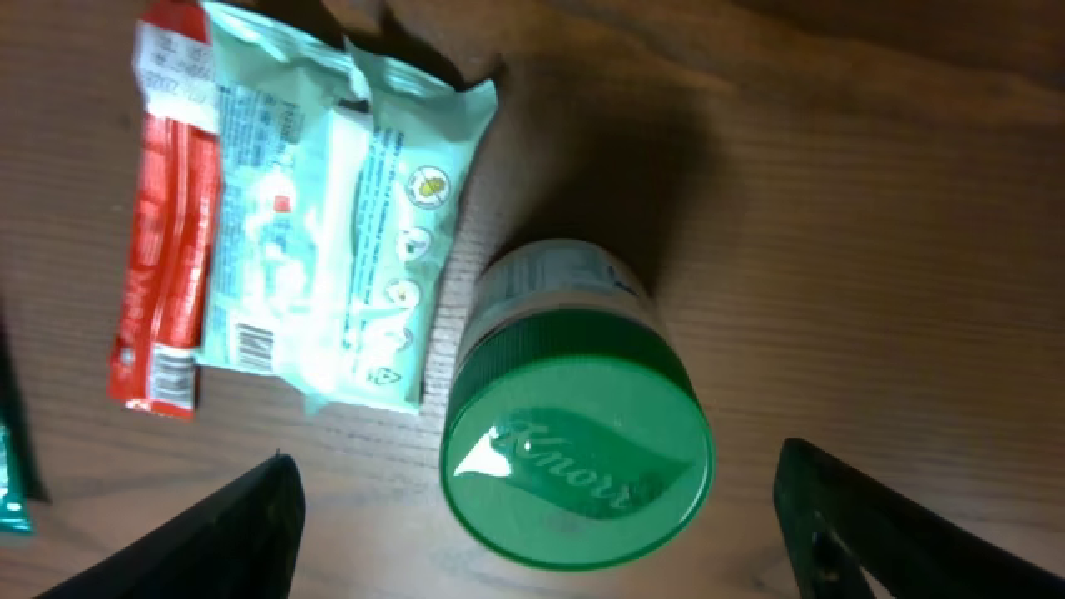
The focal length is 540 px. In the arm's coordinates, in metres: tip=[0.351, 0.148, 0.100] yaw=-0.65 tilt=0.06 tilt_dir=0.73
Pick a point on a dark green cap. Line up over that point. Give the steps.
Dark green cap: at (578, 448)
Spot straight below the gripper: (526, 406)
Offset right in the image ≈ 0.013 m
Offset up in the image ≈ -0.012 m
Image right, in the arm's axes = (cos(yaw), sin(yaw)) = (cos(-0.65), sin(-0.65)) = (0.796, -0.605)
Image up, in the arm's axes = (-sin(yaw), cos(yaw)) = (0.605, 0.796)
Move = offset right × image right + offset up × image up = 0.013 × (0.796, -0.605) + (-0.012) × (0.605, 0.796) = (0.003, -0.017) m
New position = tip + move = (0.351, 0.148) + (0.003, -0.017) = (0.354, 0.131) m
Length of the move = √(0.003² + (-0.017)²) = 0.017 m
Lined up before the move (within 0.02 m)? 0.017 < 0.02, so yes
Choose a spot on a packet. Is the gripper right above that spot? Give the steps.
Packet: at (153, 368)
Spot straight below the gripper: (526, 406)
Offset right in the image ≈ -0.138 m
Offset up in the image ≈ -0.031 m, after correcting for the viewing angle (in raw pixels, the point is above the landing spot)
Image right, in the arm's axes = (cos(yaw), sin(yaw)) = (cos(-0.65), sin(-0.65)) = (0.796, -0.605)
Image up, in the arm's axes = (-sin(yaw), cos(yaw)) = (0.605, 0.796)
Move = offset right × image right + offset up × image up = -0.138 × (0.796, -0.605) + (-0.031) × (0.605, 0.796) = (-0.129, 0.059) m
New position = tip + move = (0.351, 0.148) + (-0.129, 0.059) = (0.222, 0.207) m
Length of the move = √((-0.129)² + 0.059²) = 0.142 m
Lined up (within 0.02 m)? 0.142 ≥ 0.02, so no
